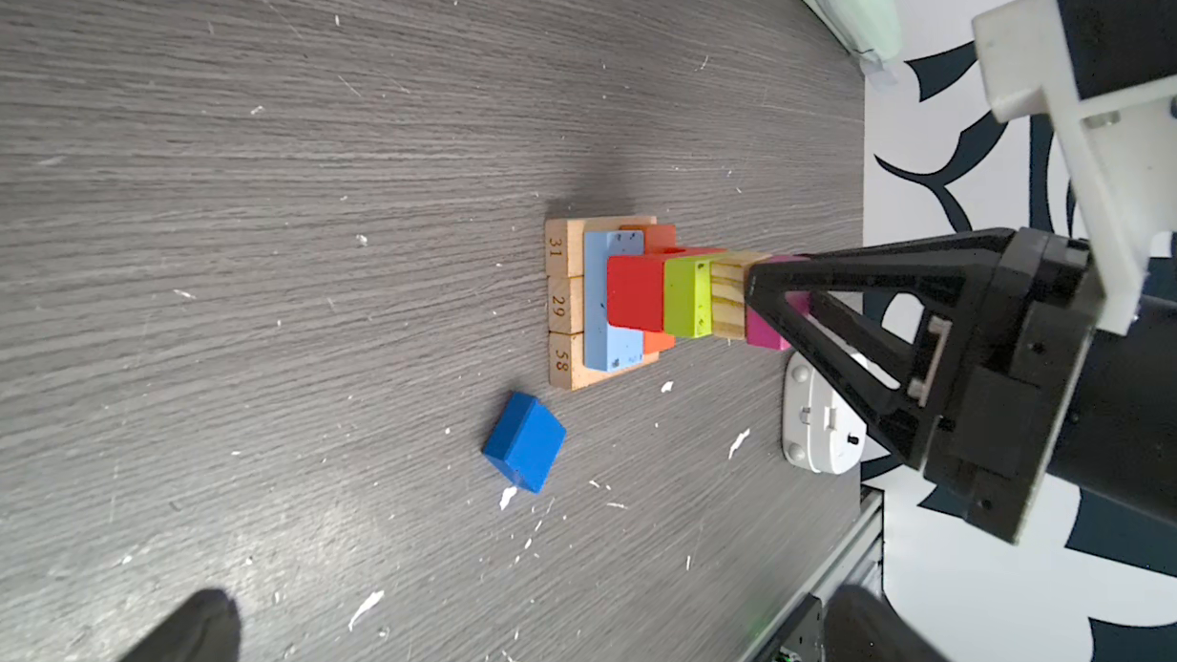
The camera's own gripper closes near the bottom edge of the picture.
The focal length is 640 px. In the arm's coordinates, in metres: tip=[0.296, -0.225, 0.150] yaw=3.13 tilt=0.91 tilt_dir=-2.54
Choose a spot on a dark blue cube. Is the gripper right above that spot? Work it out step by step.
Dark blue cube: at (522, 447)
Going straight down, the gripper lands at: (178, 451)
Offset right in the picture ≈ 0.132 m
Offset up in the picture ≈ -0.022 m
Picture right, in the arm's axes = (cos(yaw), sin(yaw)) = (cos(3.13), sin(3.13)) = (-1.000, 0.012)
Picture up, in the arm's axes = (-sin(yaw), cos(yaw)) = (-0.012, -1.000)
Move = offset right · picture right + offset up · picture up = 0.132 · (-1.000, 0.012) + (-0.022) · (-0.012, -1.000) = (-0.132, 0.024) m
Goal = tip + move = (0.296, -0.225) + (-0.132, 0.024) = (0.164, -0.201) m
Length of the move = √((-0.132)² + 0.024²) = 0.134 m
Lined up (within 0.02 m)? 0.134 ≥ 0.02, so no
